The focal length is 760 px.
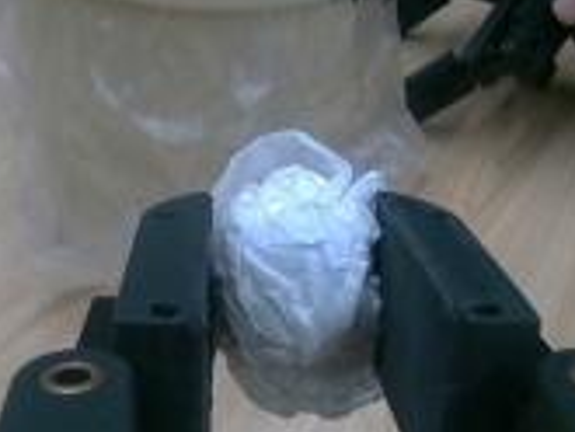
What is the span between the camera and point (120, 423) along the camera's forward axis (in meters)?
0.063

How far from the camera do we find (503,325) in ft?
0.252

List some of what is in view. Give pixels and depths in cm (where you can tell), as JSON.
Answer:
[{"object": "clear plastic bag", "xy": [175, 113]}, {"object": "crumpled white paper ball", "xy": [297, 266], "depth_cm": 9.6}]

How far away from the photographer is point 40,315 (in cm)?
27.8

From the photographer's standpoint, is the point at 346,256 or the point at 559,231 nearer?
the point at 346,256

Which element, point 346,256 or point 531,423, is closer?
point 531,423

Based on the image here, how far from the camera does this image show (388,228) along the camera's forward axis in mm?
99

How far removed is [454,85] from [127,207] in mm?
191

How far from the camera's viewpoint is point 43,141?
0.247 metres

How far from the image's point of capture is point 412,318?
89mm

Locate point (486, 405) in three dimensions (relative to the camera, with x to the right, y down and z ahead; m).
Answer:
(0.020, 0.019, 0.079)

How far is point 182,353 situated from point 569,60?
17.81 inches

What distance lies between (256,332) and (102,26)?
0.488 feet

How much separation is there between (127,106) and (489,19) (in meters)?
0.216

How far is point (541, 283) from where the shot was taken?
0.326 m

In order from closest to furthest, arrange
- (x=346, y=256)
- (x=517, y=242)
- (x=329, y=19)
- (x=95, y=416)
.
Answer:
(x=95, y=416)
(x=346, y=256)
(x=329, y=19)
(x=517, y=242)

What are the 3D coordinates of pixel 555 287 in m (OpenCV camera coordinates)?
(0.111, 0.030, 0.326)

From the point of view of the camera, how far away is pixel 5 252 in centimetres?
30.0
